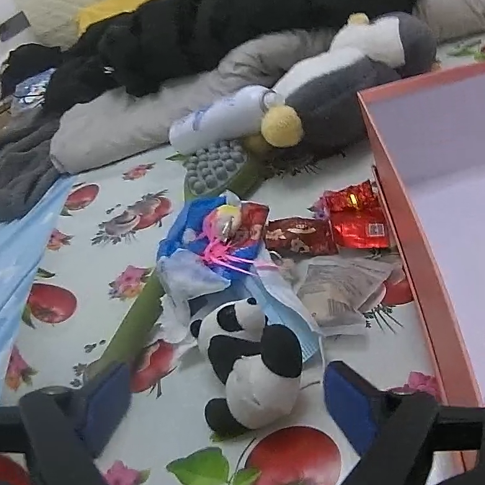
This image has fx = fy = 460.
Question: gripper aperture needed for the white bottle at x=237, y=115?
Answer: ~0.055 m

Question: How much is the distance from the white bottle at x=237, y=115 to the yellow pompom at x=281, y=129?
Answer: ~0.074 m

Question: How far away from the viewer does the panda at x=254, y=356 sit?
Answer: ~0.333 m

